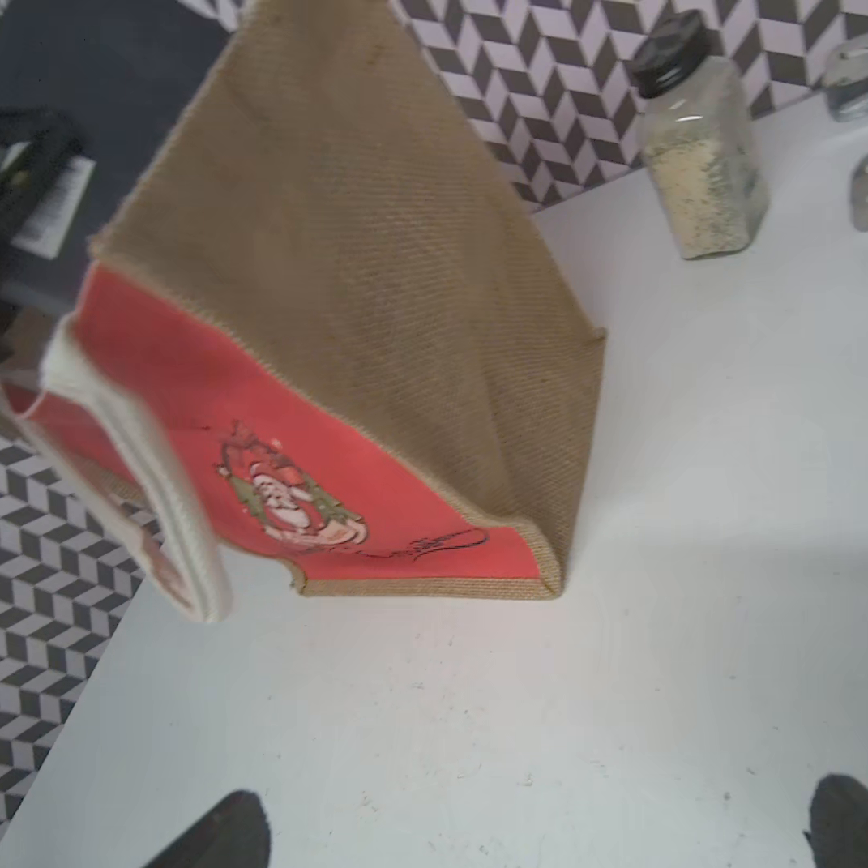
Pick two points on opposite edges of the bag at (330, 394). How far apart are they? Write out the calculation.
Physical span: about 24.4 cm
Edges: (161, 151), (469, 595)
Apparent span = sqrt((469 - 161)^2 + (595 - 151)^2) = 540 px
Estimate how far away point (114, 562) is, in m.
0.669
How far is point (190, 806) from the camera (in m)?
0.382
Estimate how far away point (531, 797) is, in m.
0.251
